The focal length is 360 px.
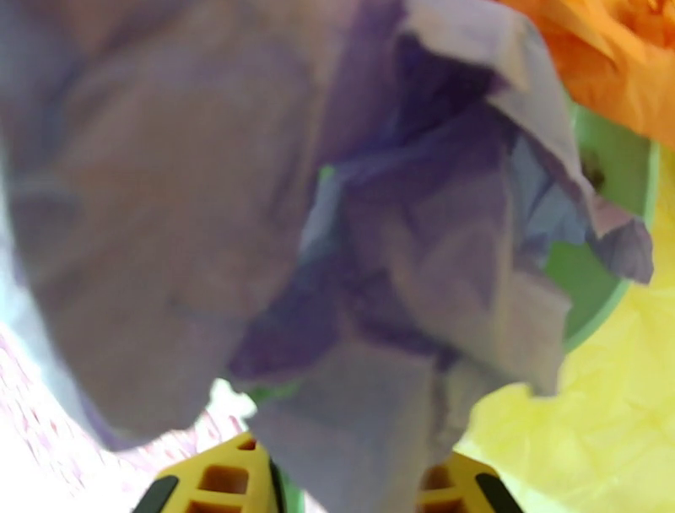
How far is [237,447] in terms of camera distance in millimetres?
75

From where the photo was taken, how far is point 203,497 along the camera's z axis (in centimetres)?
5.6

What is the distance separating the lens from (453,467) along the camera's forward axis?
0.214 feet

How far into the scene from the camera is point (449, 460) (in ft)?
0.224

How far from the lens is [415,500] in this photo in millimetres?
56

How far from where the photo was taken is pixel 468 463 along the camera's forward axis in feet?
0.215

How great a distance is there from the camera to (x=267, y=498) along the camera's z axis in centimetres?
5.9

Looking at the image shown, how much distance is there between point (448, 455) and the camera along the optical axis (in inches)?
2.75

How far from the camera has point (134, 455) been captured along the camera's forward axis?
0.289 metres
